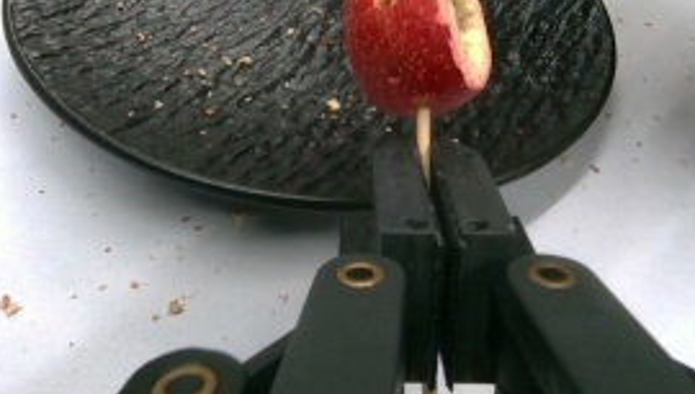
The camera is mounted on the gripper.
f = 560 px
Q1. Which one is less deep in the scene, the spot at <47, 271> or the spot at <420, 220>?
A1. the spot at <420, 220>

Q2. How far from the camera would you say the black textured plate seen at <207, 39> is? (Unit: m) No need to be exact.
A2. about 0.19 meters

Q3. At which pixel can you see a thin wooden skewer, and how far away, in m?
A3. <420, 130>, 0.10 meters

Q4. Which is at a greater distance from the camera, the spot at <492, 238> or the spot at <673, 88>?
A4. the spot at <673, 88>

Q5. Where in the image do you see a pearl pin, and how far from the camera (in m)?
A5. I can't find the pearl pin in this picture.

